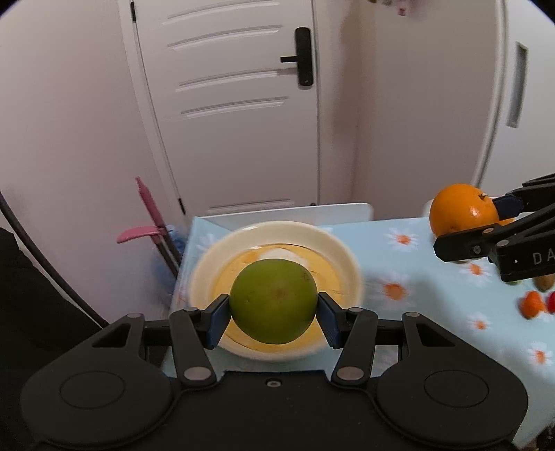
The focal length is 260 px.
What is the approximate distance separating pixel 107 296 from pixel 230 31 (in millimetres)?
1148

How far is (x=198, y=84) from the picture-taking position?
38.28 inches

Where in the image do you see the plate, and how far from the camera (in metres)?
[334,260], 0.333 metres

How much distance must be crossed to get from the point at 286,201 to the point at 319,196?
0.607ft

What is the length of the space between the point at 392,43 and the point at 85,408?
989mm

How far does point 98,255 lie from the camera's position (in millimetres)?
728

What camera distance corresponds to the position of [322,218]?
1.299 feet

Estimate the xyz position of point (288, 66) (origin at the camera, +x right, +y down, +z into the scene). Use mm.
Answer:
(61, -752, 945)

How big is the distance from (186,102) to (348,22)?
826 millimetres

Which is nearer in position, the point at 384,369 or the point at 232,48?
the point at 384,369

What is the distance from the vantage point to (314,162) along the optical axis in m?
1.277

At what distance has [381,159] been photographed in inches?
37.38

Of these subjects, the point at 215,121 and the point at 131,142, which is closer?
the point at 131,142

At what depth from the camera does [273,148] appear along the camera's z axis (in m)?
1.214

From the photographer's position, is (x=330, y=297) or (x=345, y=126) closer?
(x=330, y=297)

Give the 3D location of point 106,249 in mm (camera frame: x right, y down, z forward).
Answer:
(-593, 33, 778)

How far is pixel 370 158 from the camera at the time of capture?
1052 millimetres

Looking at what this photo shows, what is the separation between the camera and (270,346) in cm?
26.2
